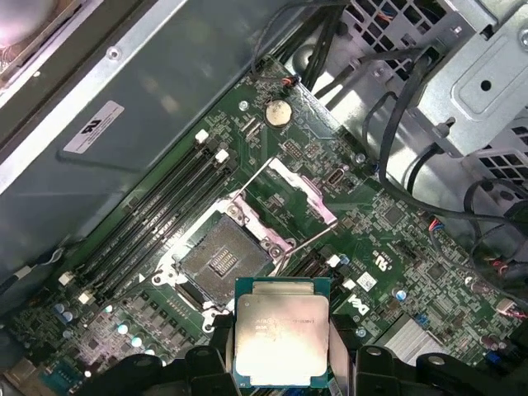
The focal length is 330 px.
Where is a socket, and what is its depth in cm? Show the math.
Location: (222, 257)
Endpoints: (198, 286), (249, 234)
Apparent size = √((249 − 198)² + (286 − 234)²) = 73 px
Real size ≈ 5.8 cm
Distance from the camera = focal length × real size / apparent size = 330 × 5.8 / 73 = 26.2 cm
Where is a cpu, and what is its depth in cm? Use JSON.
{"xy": [281, 330], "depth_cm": 14.6}
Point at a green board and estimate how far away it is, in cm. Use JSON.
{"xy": [256, 145], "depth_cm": 25.9}
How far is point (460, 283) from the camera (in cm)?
26.8
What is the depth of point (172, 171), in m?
0.254
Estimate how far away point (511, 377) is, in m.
0.255
